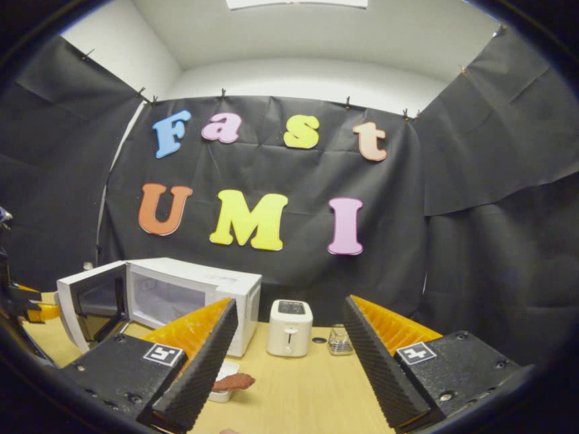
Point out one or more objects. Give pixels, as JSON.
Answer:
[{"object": "food", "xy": [234, 382]}]

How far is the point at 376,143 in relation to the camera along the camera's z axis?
3.802ft

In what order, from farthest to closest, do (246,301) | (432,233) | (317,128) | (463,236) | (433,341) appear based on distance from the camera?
1. (317,128)
2. (432,233)
3. (463,236)
4. (246,301)
5. (433,341)

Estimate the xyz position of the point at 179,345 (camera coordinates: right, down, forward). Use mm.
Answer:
(-56, 75, 81)

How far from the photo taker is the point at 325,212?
1.08 m

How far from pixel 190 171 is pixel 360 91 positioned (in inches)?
59.08

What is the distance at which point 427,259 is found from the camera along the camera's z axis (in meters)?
0.97

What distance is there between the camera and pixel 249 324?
24.16 inches

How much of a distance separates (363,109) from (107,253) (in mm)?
1945

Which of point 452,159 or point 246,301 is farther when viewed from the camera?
point 452,159

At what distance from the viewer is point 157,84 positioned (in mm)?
1417

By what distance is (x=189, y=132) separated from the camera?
1.15 m

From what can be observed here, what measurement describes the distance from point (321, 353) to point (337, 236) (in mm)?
633

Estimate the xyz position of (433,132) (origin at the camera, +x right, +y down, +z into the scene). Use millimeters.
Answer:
(850, -559, 970)

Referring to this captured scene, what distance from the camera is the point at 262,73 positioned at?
5.066ft

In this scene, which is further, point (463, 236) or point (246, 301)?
point (463, 236)

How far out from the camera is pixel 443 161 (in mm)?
899

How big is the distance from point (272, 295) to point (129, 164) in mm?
1214
